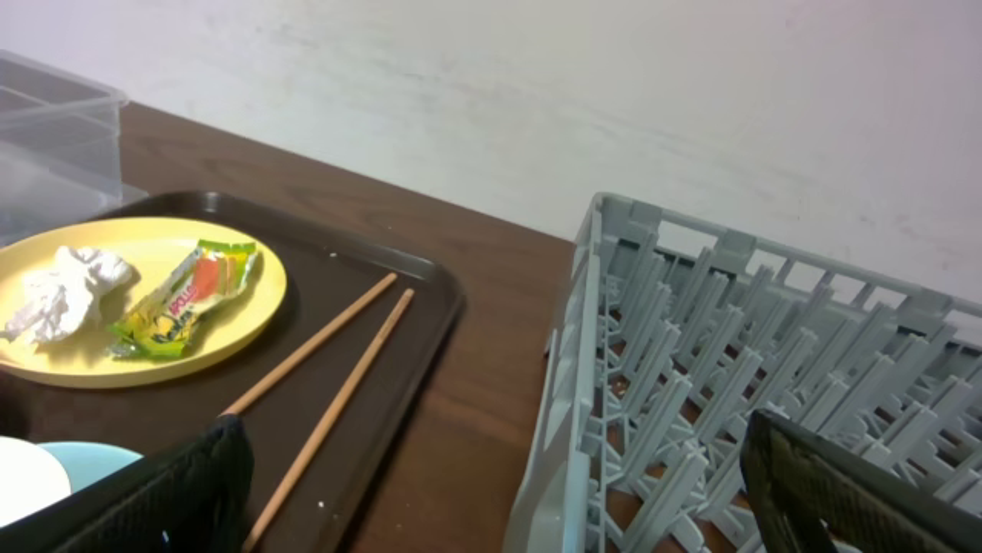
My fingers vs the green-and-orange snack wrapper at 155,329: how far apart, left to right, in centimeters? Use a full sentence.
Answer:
For the fingers to line up with the green-and-orange snack wrapper at 155,329, the hand should shift 21.2 cm to the left.
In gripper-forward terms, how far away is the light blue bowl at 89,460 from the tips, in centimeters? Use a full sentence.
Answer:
Only counting the approach direction, the light blue bowl at 89,460 is forward of the fingertip plane by 7.5 cm.
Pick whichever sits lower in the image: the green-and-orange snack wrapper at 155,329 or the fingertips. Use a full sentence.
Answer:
The fingertips are lower in the image.
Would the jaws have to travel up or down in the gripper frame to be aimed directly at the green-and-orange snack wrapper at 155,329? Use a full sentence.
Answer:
For pointing at the green-and-orange snack wrapper at 155,329, the required vertical shift in the gripper's own frame is down.
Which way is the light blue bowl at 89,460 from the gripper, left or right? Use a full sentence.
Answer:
The side of the gripper that the light blue bowl at 89,460 is on is the left.
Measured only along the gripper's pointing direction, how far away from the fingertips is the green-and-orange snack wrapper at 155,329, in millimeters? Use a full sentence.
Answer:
The approach-axis offset between the TCP and the green-and-orange snack wrapper at 155,329 is 198 mm.
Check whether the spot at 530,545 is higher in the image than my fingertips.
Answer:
No.
